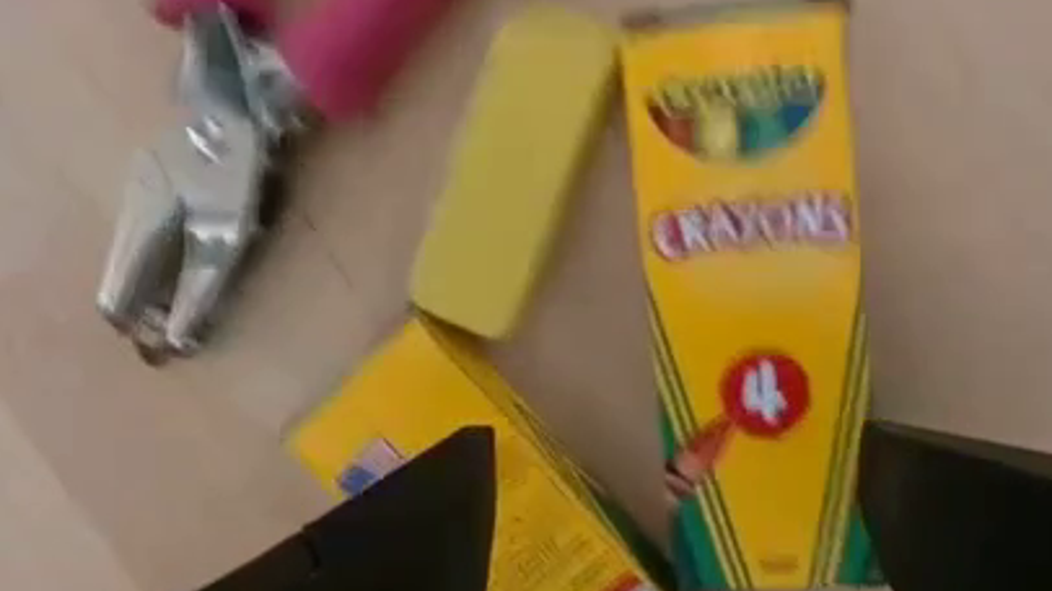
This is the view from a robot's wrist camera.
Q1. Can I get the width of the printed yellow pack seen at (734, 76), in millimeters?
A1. 34 mm

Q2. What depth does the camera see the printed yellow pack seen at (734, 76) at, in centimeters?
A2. 13.4 cm

